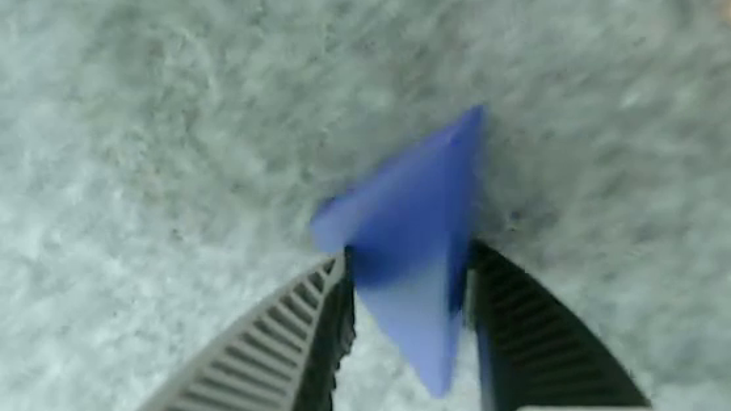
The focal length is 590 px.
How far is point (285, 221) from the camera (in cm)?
12.3
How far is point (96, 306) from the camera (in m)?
0.136
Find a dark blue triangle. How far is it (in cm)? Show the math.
Position in the image: (403, 219)
Edge pixels: (312, 234), (468, 252)
Size in pixels = sqrt((468 - 312)^2 + (252 - 234)^2) = 157 px
True size: about 3.2 cm
Distance = focal length * true size / size in pixels = 590 * 3.2 / 157 = 12.0 cm
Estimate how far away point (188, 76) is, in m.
0.113
